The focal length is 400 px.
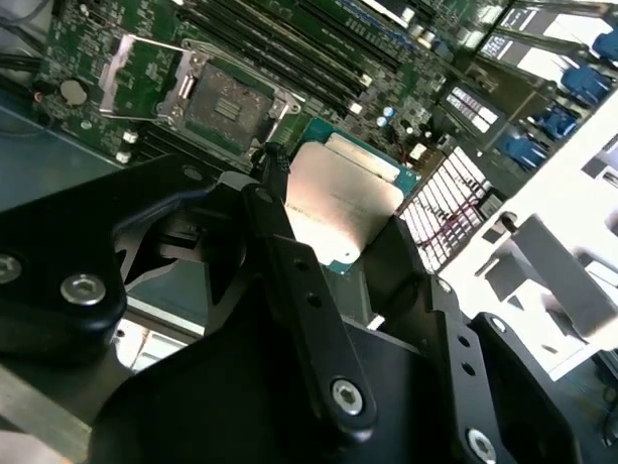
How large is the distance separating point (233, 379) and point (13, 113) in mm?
367

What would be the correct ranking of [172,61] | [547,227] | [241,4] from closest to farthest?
[241,4] → [172,61] → [547,227]

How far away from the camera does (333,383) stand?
0.066 metres

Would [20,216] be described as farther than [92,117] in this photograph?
No

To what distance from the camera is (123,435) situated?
0.171 feet

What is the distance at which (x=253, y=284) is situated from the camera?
0.091 meters

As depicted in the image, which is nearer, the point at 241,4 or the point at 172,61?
the point at 241,4

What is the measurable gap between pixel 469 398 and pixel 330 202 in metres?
0.087

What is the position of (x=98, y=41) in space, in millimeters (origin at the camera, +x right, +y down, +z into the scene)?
(-162, -146, 301)

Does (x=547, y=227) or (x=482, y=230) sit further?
(x=547, y=227)

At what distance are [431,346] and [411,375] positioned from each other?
12mm

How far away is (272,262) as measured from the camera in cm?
8.7

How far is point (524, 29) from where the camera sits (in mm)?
294

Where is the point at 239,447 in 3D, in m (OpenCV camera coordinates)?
(-0.010, 0.031, 0.058)

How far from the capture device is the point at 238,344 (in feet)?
0.239

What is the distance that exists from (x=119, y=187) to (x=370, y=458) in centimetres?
7.5

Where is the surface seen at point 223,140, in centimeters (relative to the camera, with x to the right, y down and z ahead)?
(-7.3, -7.8, 33.9)

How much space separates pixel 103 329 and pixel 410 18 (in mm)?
239

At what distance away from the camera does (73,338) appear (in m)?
0.060

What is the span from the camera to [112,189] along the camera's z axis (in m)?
0.089

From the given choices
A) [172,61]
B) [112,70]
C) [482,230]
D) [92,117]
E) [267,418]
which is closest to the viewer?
[267,418]

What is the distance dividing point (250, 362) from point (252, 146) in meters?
0.290

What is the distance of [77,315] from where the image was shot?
0.061m
